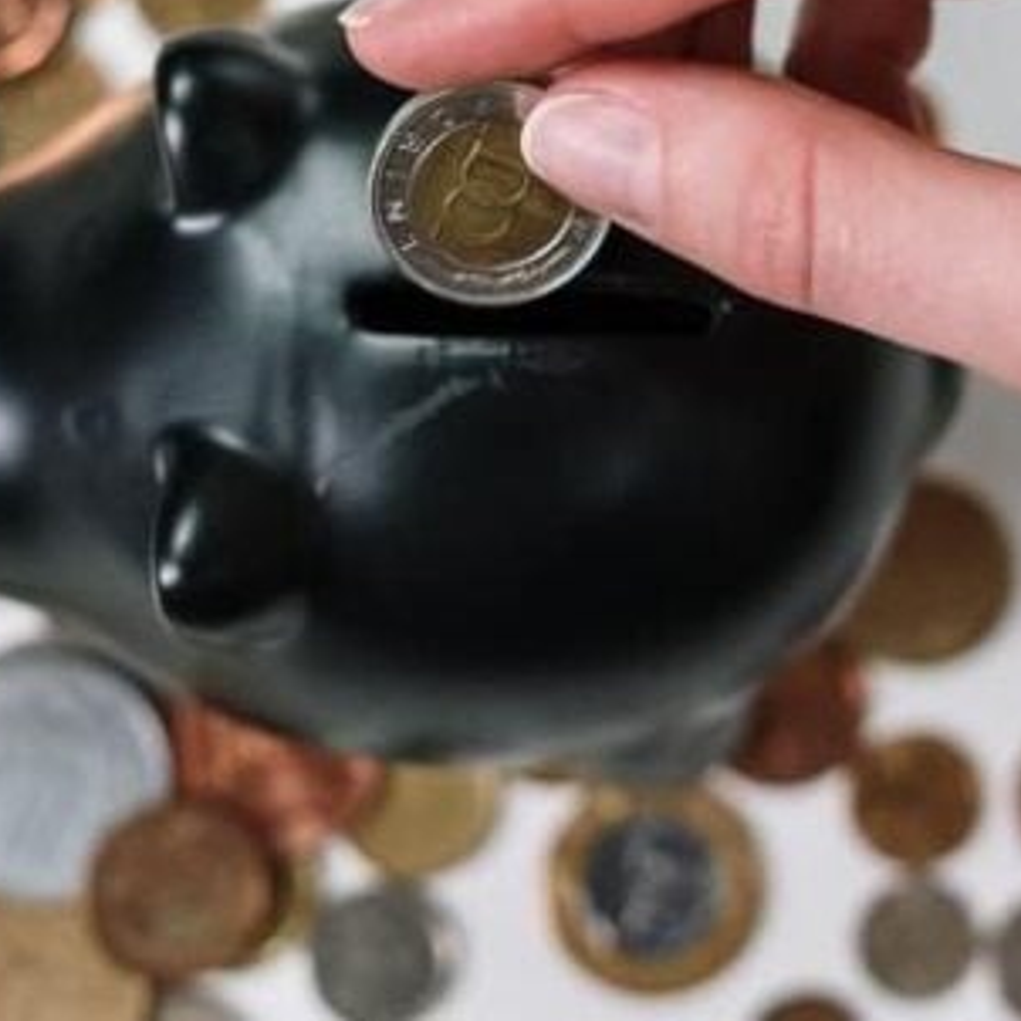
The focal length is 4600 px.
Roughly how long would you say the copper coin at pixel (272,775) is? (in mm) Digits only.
24
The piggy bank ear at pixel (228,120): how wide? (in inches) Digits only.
0.6
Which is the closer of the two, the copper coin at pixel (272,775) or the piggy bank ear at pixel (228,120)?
piggy bank ear
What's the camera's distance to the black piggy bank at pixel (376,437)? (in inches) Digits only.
18.0
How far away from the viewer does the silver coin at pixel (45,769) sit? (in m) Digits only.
0.552
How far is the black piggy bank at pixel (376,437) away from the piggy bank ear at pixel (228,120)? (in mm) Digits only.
35
